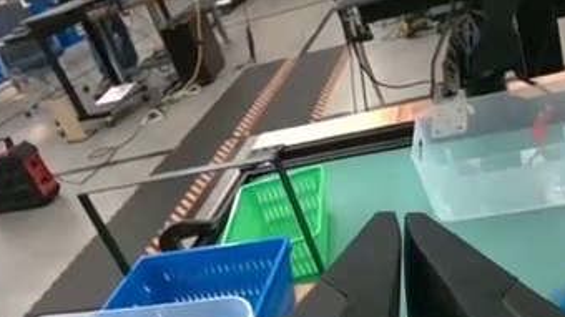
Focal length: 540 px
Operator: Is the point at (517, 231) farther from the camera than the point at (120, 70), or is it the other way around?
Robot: the point at (120, 70)
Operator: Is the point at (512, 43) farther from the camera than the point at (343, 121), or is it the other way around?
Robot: the point at (343, 121)
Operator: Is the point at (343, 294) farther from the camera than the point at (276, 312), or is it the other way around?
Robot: the point at (276, 312)
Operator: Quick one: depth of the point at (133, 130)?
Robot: 4.135 m
